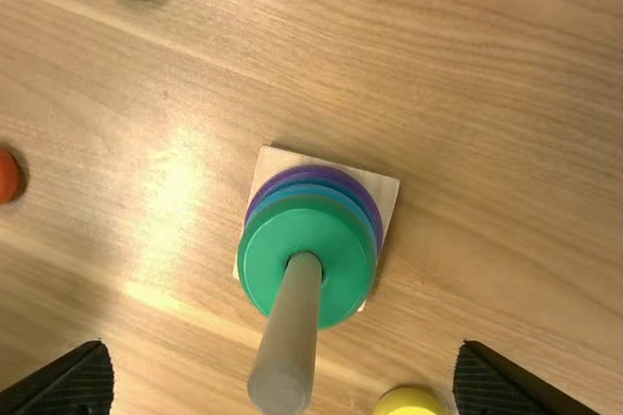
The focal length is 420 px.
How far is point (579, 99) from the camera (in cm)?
23.8
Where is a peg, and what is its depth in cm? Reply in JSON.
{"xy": [290, 351], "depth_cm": 9.4}
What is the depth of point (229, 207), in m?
0.274
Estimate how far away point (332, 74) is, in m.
0.252
